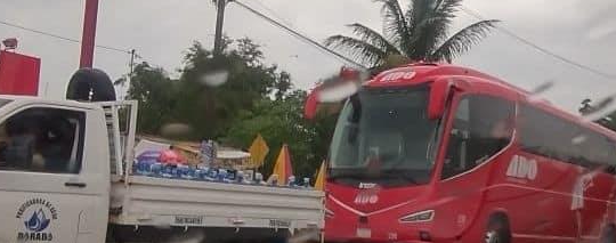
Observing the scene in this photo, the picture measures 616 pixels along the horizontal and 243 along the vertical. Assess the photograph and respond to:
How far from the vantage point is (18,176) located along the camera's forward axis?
6.97 meters

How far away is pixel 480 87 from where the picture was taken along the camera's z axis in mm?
13011

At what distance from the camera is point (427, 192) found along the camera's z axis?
11982 mm

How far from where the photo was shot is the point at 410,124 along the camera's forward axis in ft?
40.9

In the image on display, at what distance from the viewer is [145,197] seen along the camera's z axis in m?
7.79

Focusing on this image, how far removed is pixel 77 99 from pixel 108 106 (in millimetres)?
922

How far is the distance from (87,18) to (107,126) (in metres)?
5.65

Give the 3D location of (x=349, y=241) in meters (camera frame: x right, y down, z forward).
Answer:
(0.60, 1.72, 12.46)

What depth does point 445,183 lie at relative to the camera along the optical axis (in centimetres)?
1214

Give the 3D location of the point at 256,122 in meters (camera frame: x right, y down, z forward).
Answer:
(-1.19, 0.02, 19.91)

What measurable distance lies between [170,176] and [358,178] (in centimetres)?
489

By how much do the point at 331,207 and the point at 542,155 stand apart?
401 cm

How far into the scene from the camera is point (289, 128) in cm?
1930

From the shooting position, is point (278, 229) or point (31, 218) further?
point (278, 229)

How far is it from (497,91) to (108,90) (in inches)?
260

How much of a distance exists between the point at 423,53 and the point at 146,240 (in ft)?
53.9

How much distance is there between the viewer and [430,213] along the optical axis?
11.9 meters

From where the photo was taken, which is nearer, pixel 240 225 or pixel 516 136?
pixel 240 225

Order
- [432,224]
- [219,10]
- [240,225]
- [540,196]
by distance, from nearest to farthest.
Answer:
[240,225] → [432,224] → [540,196] → [219,10]

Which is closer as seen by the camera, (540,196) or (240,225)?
(240,225)

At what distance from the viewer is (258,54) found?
21.7 metres

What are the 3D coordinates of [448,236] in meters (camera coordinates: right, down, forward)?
(2.00, 1.63, 12.23)

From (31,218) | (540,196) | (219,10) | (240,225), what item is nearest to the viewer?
(31,218)
